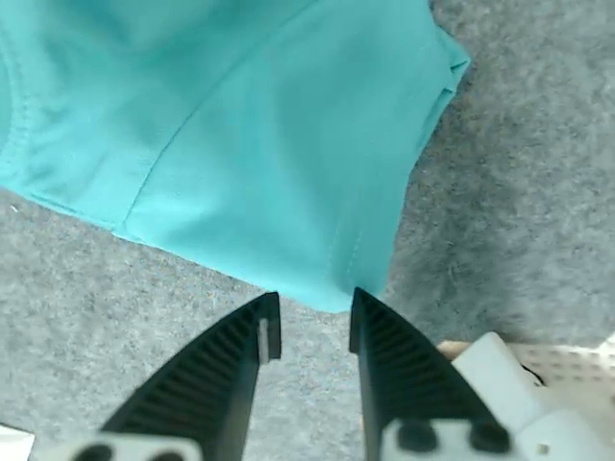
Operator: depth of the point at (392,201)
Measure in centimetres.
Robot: 15.4 centimetres
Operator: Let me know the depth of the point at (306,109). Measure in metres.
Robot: 0.143 metres
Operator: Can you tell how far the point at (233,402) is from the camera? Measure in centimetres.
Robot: 9.0 centimetres
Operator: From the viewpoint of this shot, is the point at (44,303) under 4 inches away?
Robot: No
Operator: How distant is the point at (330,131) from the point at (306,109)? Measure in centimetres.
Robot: 1.1 centimetres
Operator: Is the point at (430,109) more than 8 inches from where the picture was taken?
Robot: No
